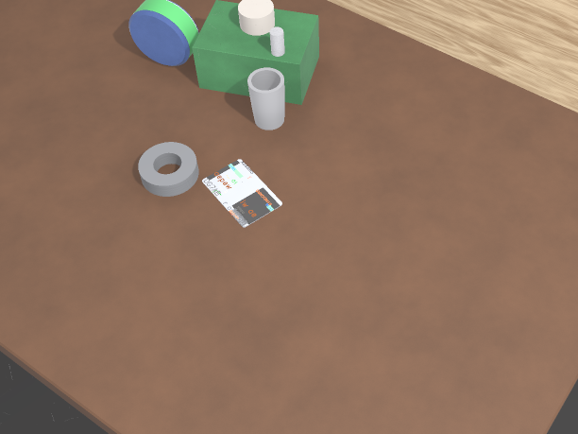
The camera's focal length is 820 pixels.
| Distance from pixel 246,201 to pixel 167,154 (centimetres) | 11 |
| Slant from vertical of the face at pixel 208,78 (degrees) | 0 |
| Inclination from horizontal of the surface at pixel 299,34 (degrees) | 0 |
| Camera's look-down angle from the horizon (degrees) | 53 |
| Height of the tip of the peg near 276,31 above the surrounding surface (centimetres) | 3 |
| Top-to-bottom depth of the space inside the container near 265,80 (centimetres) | 6 |
